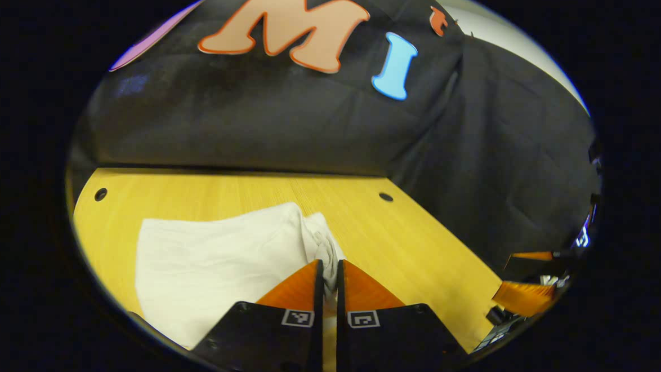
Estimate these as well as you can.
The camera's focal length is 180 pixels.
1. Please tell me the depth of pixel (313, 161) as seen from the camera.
~46.2 cm
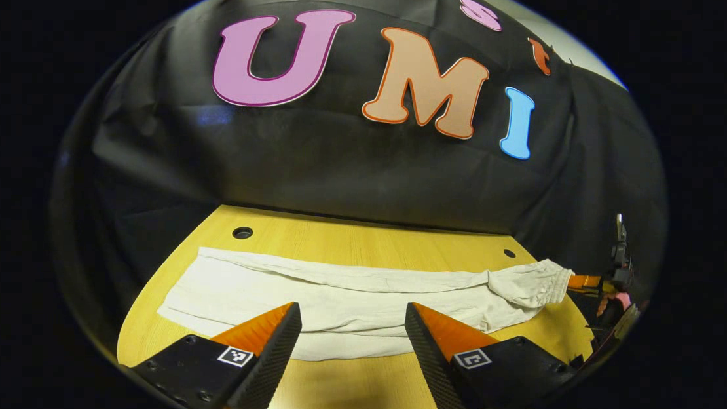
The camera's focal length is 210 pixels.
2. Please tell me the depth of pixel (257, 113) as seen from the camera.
~37.5 cm
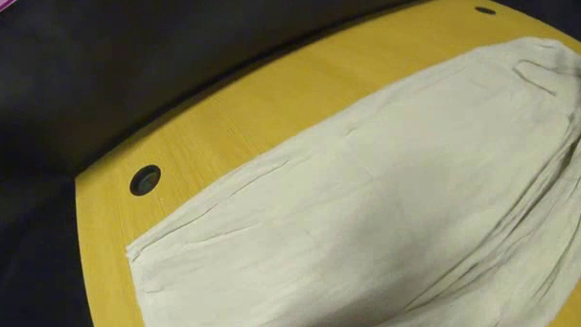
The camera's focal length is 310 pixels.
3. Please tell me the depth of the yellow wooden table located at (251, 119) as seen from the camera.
~43.6 cm
